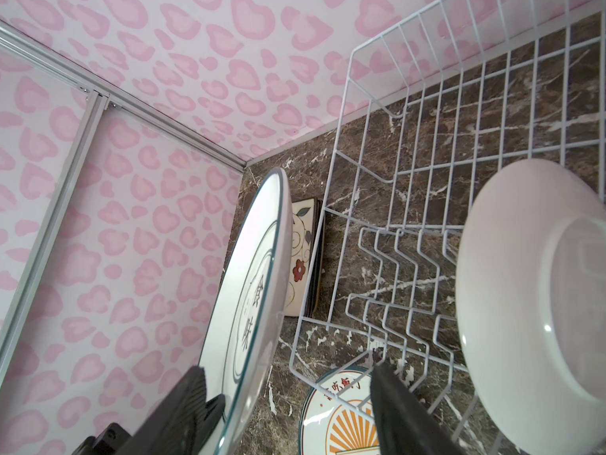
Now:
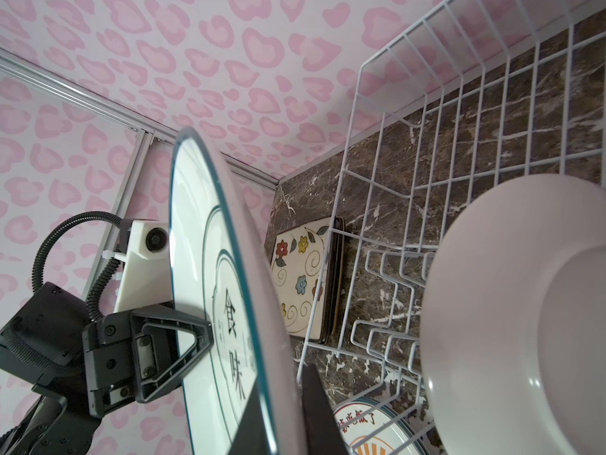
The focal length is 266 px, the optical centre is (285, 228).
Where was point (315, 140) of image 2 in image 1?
[291, 123]
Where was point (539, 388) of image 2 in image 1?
[551, 333]
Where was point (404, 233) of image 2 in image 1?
[387, 215]
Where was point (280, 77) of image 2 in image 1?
[265, 51]
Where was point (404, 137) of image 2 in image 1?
[383, 125]
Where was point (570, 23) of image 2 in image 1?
[536, 36]
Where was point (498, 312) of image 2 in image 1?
[521, 269]
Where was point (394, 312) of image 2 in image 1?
[378, 286]
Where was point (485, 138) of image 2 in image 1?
[460, 131]
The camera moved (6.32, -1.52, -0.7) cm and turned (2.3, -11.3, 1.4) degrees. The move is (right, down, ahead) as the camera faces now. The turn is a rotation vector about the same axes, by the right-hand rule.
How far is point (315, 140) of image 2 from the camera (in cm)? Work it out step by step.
Match in image 1: (291, 123)
Lens distortion: small, but non-square pixels can throw off triangulation
Depth ≈ 64.3 cm
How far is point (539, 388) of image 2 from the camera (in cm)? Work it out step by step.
Match in image 1: (551, 333)
Lens distortion: small, but non-square pixels can throw off triangulation
Depth ≈ 12.7 cm
